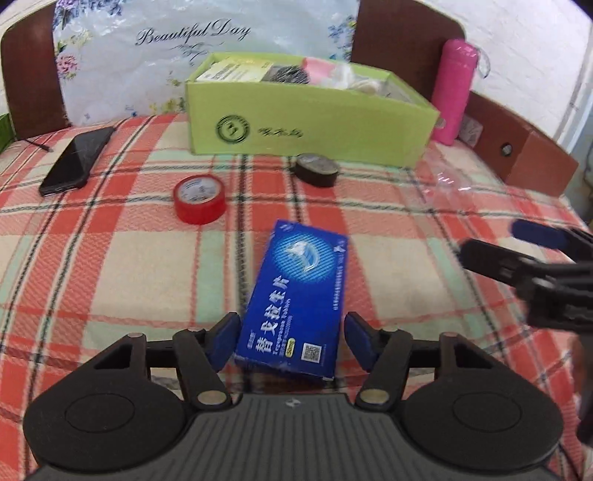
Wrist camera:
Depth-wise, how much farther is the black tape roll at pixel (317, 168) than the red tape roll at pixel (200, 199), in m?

Along the viewing axis, the black tape roll at pixel (317, 168) lies beyond the red tape roll at pixel (200, 199) by 0.05 m.

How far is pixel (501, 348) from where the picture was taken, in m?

Judging by eye, pixel (501, 348) is 0.17 m from the camera.

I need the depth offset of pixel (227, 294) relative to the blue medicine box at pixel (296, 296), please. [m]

Subtracting the depth of the blue medicine box at pixel (296, 296) from that of pixel (227, 294) gives 0.03 m.

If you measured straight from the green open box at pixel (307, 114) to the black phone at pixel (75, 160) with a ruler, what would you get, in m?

Between the green open box at pixel (307, 114) and the black phone at pixel (75, 160), the distance is 0.29 m.

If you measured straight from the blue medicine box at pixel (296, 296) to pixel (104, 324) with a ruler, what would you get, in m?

A straight line from the blue medicine box at pixel (296, 296) to pixel (104, 324) would be 0.13 m long.

